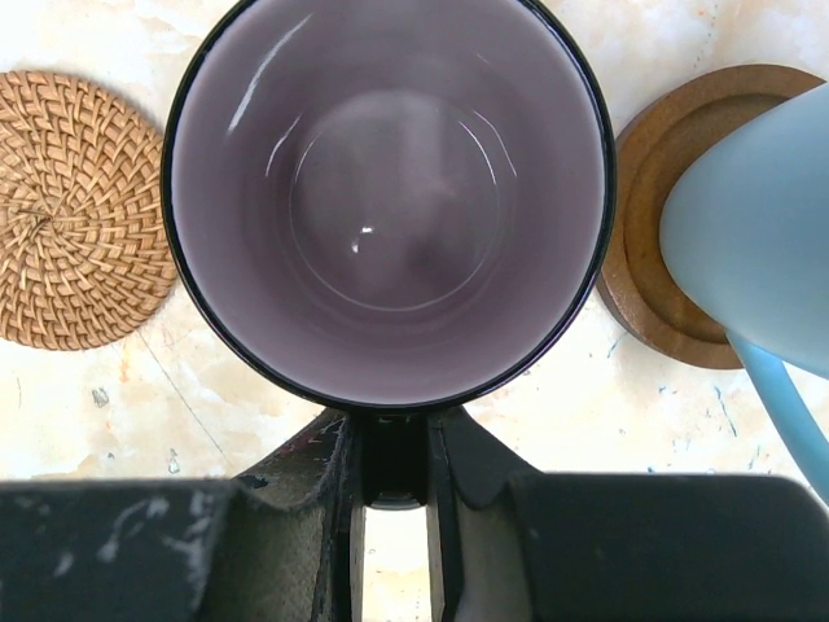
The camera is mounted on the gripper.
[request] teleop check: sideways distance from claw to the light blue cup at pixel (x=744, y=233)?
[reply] Right 8.7 cm
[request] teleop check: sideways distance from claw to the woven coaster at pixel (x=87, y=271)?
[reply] Left 11.5 cm
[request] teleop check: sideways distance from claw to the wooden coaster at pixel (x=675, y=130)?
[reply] Right 9.6 cm
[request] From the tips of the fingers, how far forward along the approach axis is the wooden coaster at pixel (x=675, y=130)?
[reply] 8.4 cm
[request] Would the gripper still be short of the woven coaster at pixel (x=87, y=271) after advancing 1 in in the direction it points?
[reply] Yes
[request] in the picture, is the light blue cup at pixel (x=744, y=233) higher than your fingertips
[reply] Yes
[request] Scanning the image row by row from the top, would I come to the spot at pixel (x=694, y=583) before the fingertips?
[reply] No
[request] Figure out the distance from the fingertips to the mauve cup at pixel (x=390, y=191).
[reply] 5.5 cm
